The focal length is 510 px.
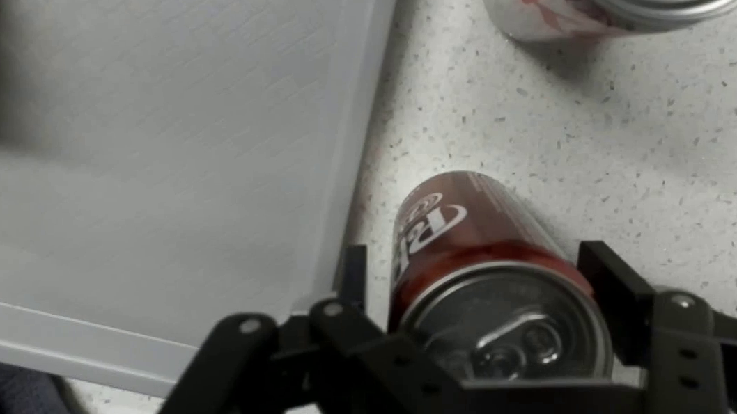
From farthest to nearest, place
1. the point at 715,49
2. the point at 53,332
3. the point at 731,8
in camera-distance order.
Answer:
the point at 53,332, the point at 715,49, the point at 731,8

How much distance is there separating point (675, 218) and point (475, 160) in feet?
0.295

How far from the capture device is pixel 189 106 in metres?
0.215

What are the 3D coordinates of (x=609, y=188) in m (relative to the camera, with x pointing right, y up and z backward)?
(0.103, 0.008, -0.214)

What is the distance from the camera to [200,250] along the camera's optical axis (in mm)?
233

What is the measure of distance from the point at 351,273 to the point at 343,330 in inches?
1.36

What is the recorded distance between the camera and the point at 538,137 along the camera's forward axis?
21.1 cm

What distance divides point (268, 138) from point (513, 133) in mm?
103

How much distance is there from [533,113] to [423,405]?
6.23 inches

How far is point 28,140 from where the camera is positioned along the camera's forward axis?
22.3 cm

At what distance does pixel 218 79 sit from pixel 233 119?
0.66 inches

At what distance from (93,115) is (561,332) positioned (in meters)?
0.201

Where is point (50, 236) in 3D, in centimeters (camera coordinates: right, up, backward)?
(-14.5, -1.3, -23.5)

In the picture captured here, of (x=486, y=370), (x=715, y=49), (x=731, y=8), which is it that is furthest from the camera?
(x=715, y=49)

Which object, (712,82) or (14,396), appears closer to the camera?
(712,82)

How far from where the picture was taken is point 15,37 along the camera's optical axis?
211 mm

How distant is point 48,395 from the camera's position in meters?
0.252

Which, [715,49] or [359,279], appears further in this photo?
[715,49]

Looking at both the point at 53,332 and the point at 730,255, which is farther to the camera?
the point at 53,332

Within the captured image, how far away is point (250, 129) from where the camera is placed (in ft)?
0.709

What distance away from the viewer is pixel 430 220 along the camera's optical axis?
0.527 ft

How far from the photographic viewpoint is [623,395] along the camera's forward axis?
0.089 m

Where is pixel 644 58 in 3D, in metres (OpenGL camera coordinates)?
(0.109, 0.059, -0.199)
